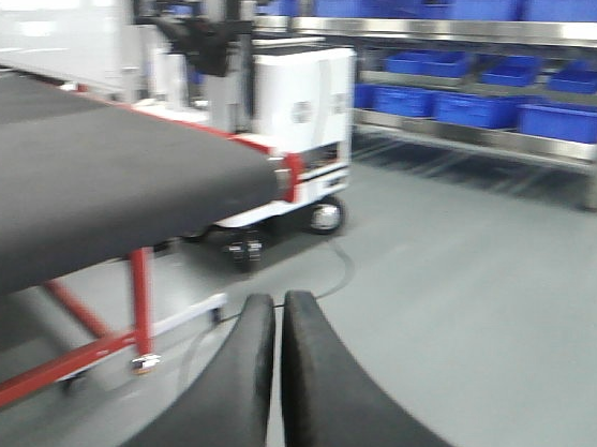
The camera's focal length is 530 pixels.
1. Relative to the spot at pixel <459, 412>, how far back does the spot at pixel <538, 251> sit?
89 centimetres more distance.
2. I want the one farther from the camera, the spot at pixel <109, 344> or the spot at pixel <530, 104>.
The spot at pixel <530, 104>.
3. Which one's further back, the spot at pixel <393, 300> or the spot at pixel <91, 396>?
The spot at pixel <393, 300>, by depth.
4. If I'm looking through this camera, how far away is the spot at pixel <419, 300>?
About 194 centimetres from the camera.
